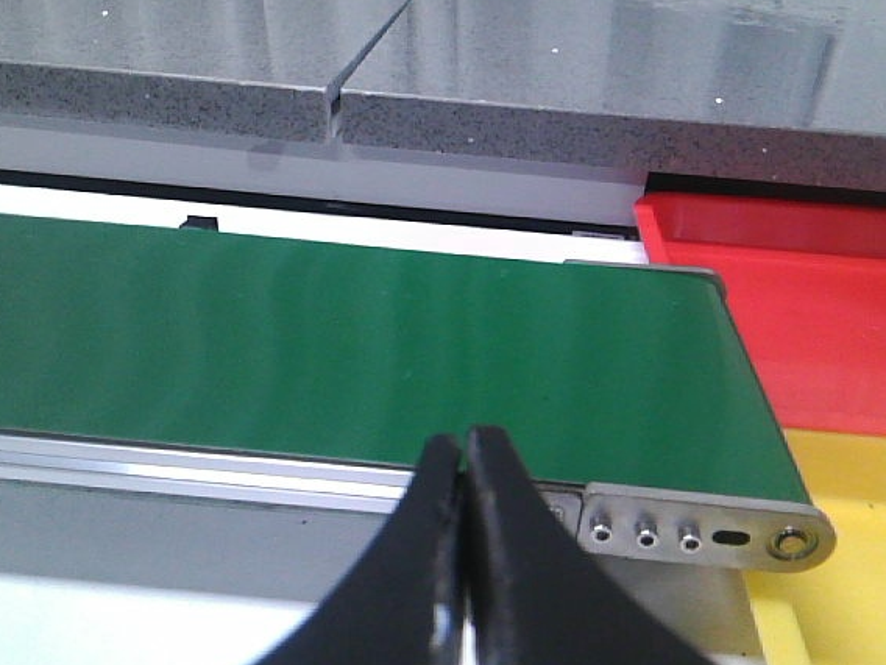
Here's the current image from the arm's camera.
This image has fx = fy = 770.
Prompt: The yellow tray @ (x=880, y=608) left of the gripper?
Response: no

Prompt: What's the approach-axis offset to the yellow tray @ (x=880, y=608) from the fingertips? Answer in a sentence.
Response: The fingertips would come level with the yellow tray @ (x=880, y=608) after a forward move of 0.14 m.

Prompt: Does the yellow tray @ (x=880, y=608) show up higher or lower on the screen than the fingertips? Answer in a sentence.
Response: In the picture, the yellow tray @ (x=880, y=608) appears lower than the fingertips.

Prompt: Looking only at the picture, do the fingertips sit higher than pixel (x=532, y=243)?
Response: No.

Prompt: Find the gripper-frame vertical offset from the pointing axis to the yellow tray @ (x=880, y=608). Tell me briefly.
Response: It's 0.15 m down.

